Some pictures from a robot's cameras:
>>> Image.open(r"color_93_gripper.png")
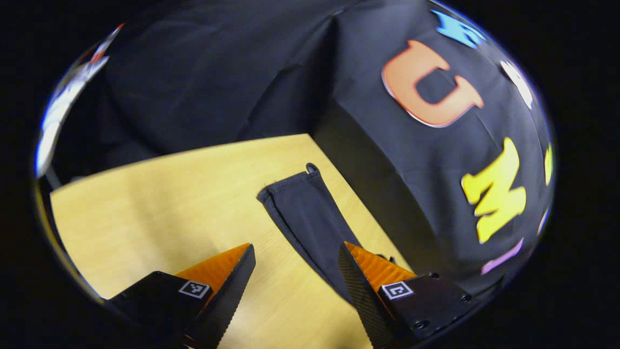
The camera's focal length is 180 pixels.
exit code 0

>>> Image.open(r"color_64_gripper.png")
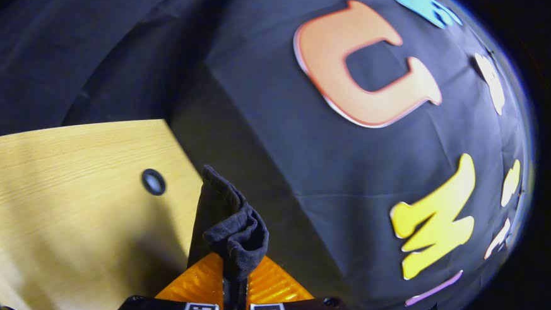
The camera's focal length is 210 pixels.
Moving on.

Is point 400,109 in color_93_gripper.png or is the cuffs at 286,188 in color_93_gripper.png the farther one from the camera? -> Of point 400,109 in color_93_gripper.png and the cuffs at 286,188 in color_93_gripper.png, the camera is farther from point 400,109 in color_93_gripper.png.
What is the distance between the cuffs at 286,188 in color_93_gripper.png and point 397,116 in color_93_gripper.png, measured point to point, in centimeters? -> Straight-line distance, the cuffs at 286,188 in color_93_gripper.png to point 397,116 in color_93_gripper.png: 41.0 cm.
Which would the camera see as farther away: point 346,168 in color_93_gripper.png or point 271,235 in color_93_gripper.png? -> When point 346,168 in color_93_gripper.png and point 271,235 in color_93_gripper.png are compared by camera distance, the farther is point 346,168 in color_93_gripper.png.
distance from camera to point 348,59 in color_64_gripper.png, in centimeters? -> Relative to the camera, point 348,59 in color_64_gripper.png sits at a depth of 35.2 cm.
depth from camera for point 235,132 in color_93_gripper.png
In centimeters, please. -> The depth of point 235,132 in color_93_gripper.png is 65.6 cm.
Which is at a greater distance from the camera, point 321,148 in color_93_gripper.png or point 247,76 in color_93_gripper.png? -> Of point 321,148 in color_93_gripper.png and point 247,76 in color_93_gripper.png, the one sitting further away is point 321,148 in color_93_gripper.png.
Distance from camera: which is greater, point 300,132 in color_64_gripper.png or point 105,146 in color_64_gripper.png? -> Of the two, point 300,132 in color_64_gripper.png and point 105,146 in color_64_gripper.png, the farther is point 300,132 in color_64_gripper.png.
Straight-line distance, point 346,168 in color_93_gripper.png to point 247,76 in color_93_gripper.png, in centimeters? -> The direct distance between point 346,168 in color_93_gripper.png and point 247,76 in color_93_gripper.png works out to 51.0 cm.
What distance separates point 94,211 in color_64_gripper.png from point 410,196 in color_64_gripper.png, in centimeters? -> The direct distance between point 94,211 in color_64_gripper.png and point 410,196 in color_64_gripper.png works out to 58.5 cm.
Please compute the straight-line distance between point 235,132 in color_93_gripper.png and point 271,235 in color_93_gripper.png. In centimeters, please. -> The distance of point 235,132 in color_93_gripper.png from point 271,235 in color_93_gripper.png is about 55.1 cm.
